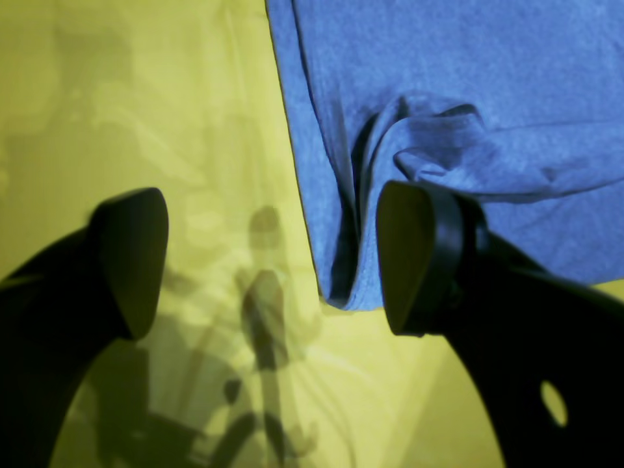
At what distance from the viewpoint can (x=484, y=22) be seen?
1.011 ft

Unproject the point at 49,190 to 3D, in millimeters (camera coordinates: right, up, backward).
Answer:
(-160, 27, -201)

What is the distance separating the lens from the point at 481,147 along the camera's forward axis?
0.757 feet

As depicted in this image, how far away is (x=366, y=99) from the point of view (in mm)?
258

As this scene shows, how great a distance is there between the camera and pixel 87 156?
0.209 metres

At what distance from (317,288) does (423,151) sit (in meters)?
0.110

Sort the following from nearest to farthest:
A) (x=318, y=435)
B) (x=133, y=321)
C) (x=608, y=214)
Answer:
(x=133, y=321), (x=318, y=435), (x=608, y=214)

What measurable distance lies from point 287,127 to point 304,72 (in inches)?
1.78

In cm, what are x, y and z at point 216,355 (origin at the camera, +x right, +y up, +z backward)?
(-5.7, -7.2, -20.5)

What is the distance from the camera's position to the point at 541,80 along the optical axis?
31.2 centimetres

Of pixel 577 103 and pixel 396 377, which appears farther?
pixel 577 103

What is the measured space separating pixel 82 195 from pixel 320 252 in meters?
0.152

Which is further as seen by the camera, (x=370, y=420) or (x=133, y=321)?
(x=370, y=420)

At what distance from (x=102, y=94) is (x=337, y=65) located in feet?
0.535

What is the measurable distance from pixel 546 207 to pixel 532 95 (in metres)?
0.098

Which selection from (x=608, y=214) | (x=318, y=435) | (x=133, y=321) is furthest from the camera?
(x=608, y=214)

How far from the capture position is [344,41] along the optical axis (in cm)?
26.8

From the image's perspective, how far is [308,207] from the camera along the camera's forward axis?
233mm

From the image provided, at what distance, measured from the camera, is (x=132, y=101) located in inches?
8.75

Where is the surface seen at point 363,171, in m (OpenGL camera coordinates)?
(0.031, 0.039, -0.224)

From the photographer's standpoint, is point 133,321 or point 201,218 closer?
point 133,321

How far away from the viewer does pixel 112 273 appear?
0.072m

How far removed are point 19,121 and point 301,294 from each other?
0.682ft
